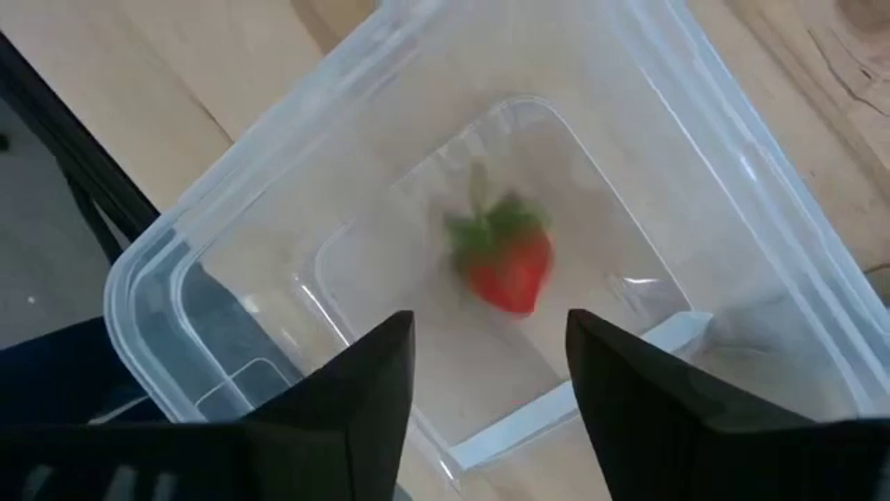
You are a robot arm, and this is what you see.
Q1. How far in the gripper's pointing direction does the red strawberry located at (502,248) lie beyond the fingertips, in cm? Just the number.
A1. 6.9

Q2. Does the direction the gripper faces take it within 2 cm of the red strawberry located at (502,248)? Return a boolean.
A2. true

